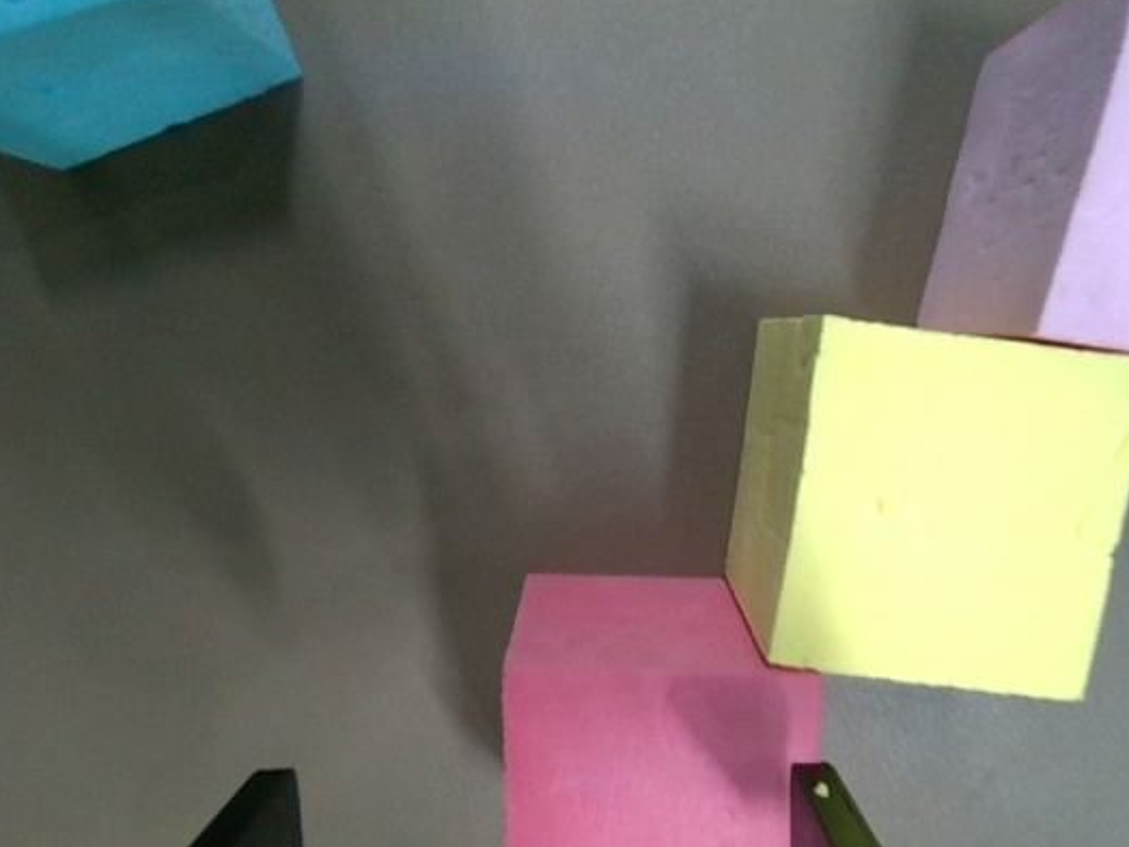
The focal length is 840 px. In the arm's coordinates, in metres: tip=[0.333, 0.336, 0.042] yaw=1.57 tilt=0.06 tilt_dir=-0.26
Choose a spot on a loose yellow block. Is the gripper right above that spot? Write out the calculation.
Loose yellow block: at (942, 503)
Where the gripper would land: (547, 777)
Gap right in the picture: about 0.070 m
Gap up in the picture: about 0.056 m
Picture right, in the arm's axes = (cos(yaw), sin(yaw)) = (cos(1.57), sin(1.57)) = (0.001, 1.000)
Picture up, in the arm's axes = (-sin(yaw), cos(yaw)) = (-1.000, 0.001)
Move = gap right * picture right + gap up * picture up = 0.070 * (0.001, 1.000) + 0.056 * (-1.000, 0.001) = (-0.056, 0.070) m
Target = tip + move = (0.333, 0.336) + (-0.056, 0.070) = (0.277, 0.406) m
Length of the move = sqrt((-0.056)^2 + 0.070^2) = 0.090 m
Lined up (within 0.02 m)? 0.090 >= 0.02, so no
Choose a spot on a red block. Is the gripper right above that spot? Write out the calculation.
Red block: at (651, 772)
Where the gripper would land: (547, 777)
Gap right in the picture: about 0.020 m
Gap up in the picture: about 0.006 m
Picture right, in the arm's axes = (cos(yaw), sin(yaw)) = (cos(1.57), sin(1.57)) = (0.001, 1.000)
Picture up, in the arm's axes = (-sin(yaw), cos(yaw)) = (-1.000, 0.001)
Move = gap right * picture right + gap up * picture up = 0.020 * (0.001, 1.000) + 0.006 * (-1.000, 0.001) = (-0.006, 0.020) m
Target = tip + move = (0.333, 0.336) + (-0.006, 0.020) = (0.327, 0.356) m
Length of the move = sqrt((-0.006)^2 + 0.020^2) = 0.021 m
Lined up (within 0.02 m)? 0.021 >= 0.02, so no
